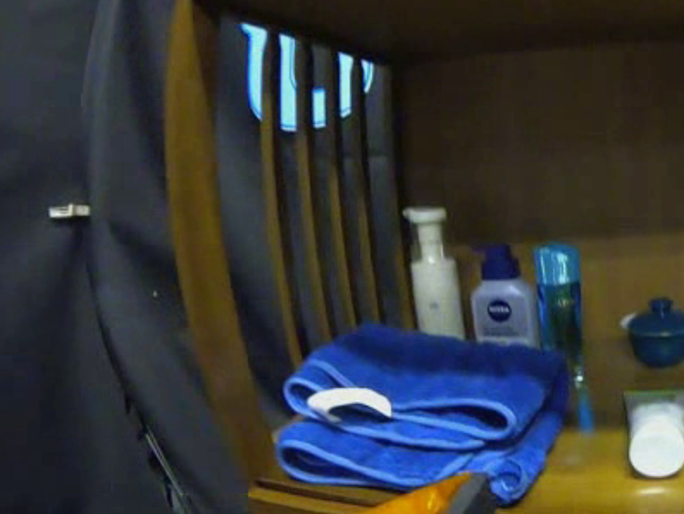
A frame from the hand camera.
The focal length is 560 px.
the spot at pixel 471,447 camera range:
31.9 centimetres
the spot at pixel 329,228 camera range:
53.7 centimetres
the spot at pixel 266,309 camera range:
118.6 centimetres
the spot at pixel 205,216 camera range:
37.2 centimetres
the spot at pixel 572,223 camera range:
57.1 centimetres
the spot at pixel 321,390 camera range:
37.6 centimetres
